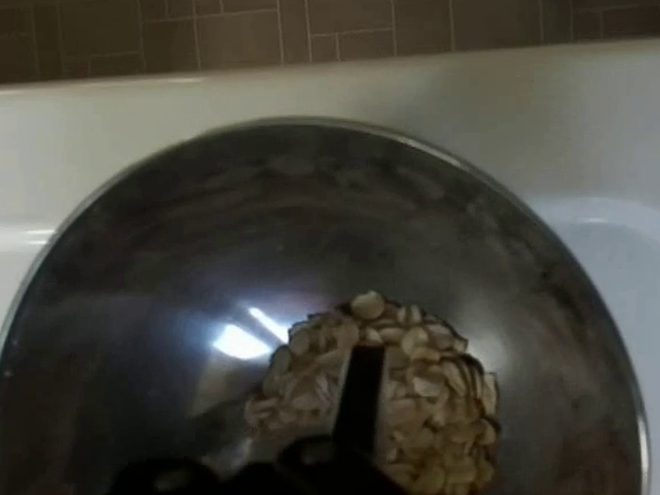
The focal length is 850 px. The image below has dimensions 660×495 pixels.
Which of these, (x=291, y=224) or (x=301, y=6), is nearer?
(x=291, y=224)

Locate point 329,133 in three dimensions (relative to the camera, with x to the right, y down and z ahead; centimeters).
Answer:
(0.0, -2.0, 15.0)

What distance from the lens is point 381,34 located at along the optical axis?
107.8 centimetres

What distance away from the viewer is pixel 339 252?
191 millimetres

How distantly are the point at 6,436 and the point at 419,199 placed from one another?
0.088 meters

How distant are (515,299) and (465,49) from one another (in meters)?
0.923

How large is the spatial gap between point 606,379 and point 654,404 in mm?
54

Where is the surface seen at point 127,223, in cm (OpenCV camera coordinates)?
(-3.7, -0.4, 16.2)

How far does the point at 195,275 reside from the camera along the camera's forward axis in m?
0.185

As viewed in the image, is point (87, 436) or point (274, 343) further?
point (274, 343)

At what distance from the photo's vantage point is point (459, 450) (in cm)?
19.3

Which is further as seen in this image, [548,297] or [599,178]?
[599,178]

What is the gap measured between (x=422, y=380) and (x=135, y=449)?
2.56 inches

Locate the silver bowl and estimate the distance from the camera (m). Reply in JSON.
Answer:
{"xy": [424, 232], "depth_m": 0.178}

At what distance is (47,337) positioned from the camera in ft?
0.536

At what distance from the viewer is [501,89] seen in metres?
0.196

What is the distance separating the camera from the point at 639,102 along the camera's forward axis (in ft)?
0.621

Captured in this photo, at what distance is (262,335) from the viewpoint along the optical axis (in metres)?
0.203
